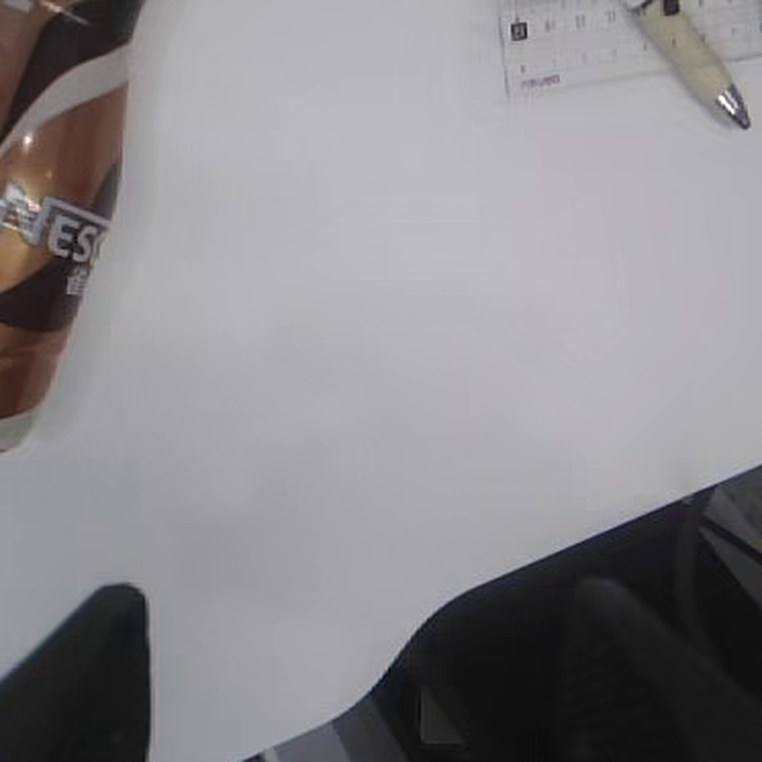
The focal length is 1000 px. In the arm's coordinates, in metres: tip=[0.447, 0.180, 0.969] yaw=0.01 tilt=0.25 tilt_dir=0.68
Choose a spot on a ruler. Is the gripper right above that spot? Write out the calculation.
Ruler: at (568, 37)
Where the gripper would land: (222, 359)
Offset right in the picture ≈ 0.111 m
Offset up in the picture ≈ 0.100 m
Picture right, in the arm's axes = (cos(yaw), sin(yaw)) = (cos(0.01), sin(0.01)) = (1.000, 0.010)
Picture up, in the arm's axes = (-sin(yaw), cos(yaw)) = (-0.010, 1.000)
Move = offset right · picture right + offset up · picture up = 0.111 · (1.000, 0.010) + 0.100 · (-0.010, 1.000) = (0.110, 0.101) m
New position = tip + move = (0.447, 0.180) + (0.110, 0.101) = (0.557, 0.281) m
Length of the move = √(0.110² + 0.101²) = 0.149 m
Lined up (within 0.02 m)? 0.149 ≥ 0.02, so no
